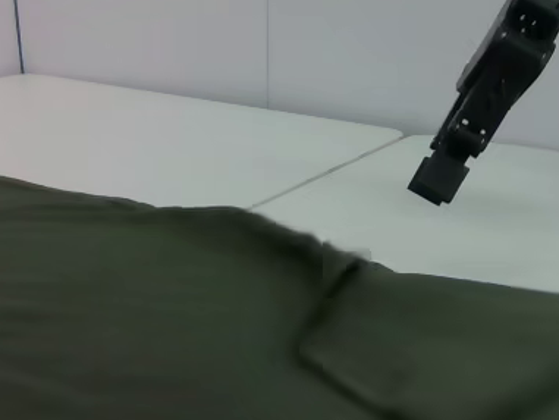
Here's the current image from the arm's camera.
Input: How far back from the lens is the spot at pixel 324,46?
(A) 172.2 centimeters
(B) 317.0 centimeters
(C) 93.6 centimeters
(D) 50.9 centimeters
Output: C
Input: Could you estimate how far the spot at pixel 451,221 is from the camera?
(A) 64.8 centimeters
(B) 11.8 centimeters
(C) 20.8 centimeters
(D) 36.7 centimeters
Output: A
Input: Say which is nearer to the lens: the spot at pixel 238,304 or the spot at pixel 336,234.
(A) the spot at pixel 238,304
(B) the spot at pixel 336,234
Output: A
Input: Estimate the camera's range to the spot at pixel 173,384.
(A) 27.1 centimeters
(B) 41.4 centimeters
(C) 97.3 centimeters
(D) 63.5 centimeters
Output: B
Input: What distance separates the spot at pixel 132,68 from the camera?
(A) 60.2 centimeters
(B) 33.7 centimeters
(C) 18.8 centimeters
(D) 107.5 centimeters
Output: D
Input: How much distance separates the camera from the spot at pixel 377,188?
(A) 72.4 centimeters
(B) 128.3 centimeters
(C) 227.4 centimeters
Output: A
